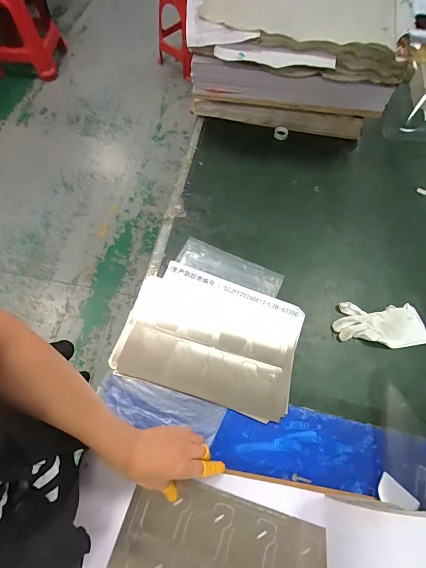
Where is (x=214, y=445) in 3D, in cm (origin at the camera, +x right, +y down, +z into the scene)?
(0.2, 26.9, 51.7)

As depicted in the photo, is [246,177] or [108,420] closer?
[108,420]

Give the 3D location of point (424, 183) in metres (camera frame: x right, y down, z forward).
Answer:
(0.538, -0.255, 0.789)

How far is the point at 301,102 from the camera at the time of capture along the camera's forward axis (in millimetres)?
767

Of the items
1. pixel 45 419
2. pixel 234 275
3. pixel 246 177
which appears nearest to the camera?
pixel 45 419

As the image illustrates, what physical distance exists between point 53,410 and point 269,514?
344 millimetres

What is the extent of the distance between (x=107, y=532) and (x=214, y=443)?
0.630 feet

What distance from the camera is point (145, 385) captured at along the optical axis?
0.551 m

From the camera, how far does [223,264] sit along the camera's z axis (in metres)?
0.661

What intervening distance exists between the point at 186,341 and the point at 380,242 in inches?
19.41

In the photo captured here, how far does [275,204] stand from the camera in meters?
0.734

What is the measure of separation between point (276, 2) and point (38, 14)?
201.2 centimetres

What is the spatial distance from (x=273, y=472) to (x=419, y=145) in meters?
0.894

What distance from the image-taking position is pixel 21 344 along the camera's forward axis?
0.300 meters

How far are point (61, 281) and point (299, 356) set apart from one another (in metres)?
1.292

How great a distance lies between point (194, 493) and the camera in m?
0.463

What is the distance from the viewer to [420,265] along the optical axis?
69.0 cm

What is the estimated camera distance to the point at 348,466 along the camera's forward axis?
50.8cm

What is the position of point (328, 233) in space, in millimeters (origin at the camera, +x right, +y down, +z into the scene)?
(262, -114, 705)

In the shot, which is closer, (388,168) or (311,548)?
(311,548)

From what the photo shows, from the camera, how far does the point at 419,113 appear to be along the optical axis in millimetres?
909

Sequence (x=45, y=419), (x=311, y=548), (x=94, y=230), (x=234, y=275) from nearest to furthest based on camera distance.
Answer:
(x=45, y=419), (x=311, y=548), (x=234, y=275), (x=94, y=230)
